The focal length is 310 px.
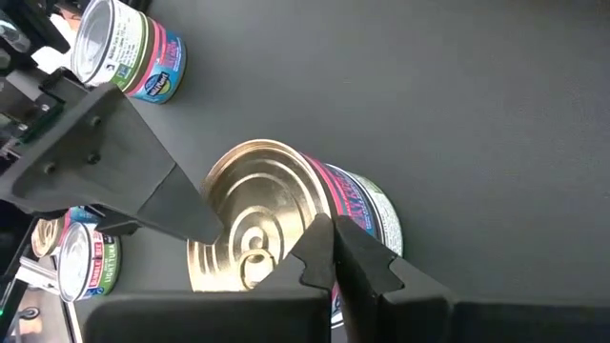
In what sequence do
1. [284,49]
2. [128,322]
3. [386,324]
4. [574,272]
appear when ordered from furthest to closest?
[284,49] > [574,272] > [386,324] > [128,322]

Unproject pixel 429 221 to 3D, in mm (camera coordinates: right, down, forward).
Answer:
(62, 25, 158)

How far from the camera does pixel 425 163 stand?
0.534 ft

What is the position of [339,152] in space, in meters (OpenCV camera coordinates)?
(0.020, -0.012, 0.195)

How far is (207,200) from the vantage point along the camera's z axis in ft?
0.49

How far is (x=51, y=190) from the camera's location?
0.13 m

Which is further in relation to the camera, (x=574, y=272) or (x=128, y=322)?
(x=574, y=272)

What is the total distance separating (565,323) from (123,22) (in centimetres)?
34.6

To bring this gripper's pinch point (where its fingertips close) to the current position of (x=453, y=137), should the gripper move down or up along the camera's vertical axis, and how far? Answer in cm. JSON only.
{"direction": "up", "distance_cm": 3.6}

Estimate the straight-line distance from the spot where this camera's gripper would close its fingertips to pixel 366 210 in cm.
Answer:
3.3

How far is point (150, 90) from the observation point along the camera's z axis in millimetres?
310

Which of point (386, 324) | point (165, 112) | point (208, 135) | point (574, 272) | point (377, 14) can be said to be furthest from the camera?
point (165, 112)

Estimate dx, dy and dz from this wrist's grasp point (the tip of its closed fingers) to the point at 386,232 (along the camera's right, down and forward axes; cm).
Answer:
(2.7, 1.0, 3.7)

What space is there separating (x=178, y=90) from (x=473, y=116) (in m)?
0.28

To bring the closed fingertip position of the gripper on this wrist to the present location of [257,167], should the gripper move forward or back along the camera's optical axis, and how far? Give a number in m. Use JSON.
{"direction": "forward", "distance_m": 0.024}

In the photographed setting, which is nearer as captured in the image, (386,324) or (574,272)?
(386,324)

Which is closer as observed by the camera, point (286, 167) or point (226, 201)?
point (286, 167)

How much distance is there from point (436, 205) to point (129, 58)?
0.29 m

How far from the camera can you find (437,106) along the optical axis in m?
0.16

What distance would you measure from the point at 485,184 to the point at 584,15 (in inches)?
3.21

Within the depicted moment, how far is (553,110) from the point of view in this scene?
0.13 metres

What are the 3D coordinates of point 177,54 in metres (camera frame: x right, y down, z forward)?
(-0.132, -0.120, 0.315)

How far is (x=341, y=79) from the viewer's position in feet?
0.66

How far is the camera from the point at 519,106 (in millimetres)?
141

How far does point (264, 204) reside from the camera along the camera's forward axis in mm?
131

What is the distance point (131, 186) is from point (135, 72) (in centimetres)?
19.7

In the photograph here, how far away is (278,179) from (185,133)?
0.21 m
